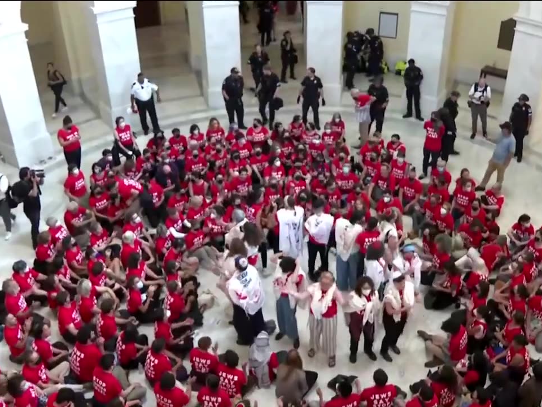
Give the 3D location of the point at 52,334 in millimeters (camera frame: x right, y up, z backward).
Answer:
(-3181, -1910, -9540)

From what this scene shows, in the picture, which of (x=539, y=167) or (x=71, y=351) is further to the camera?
(x=539, y=167)

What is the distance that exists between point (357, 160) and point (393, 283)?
5.82 meters

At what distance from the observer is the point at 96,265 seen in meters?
9.07

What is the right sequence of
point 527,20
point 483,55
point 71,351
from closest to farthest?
point 71,351 → point 527,20 → point 483,55

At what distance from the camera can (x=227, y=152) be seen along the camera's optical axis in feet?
39.6

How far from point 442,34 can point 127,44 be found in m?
7.08

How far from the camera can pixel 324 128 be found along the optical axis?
1269 cm

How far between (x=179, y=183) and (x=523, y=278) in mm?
6266

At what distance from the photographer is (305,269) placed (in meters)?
10.6

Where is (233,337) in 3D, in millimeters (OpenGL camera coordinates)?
(-548, -1961, -9443)

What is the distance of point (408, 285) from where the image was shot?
7.97 meters

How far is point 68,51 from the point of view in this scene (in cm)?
1644

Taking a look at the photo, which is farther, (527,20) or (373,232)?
(527,20)

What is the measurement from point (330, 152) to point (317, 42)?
464 cm

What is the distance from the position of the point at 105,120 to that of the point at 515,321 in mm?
11025

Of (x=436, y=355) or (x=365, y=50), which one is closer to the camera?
(x=436, y=355)

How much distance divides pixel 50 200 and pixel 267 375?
6.71 meters

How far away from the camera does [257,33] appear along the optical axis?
20.9m

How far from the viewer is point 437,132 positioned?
12278mm

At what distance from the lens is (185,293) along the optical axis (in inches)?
355

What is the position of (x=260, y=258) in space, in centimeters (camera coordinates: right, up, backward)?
(-17, -93, -1079)

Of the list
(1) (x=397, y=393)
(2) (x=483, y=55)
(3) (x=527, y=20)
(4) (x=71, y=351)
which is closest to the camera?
(1) (x=397, y=393)
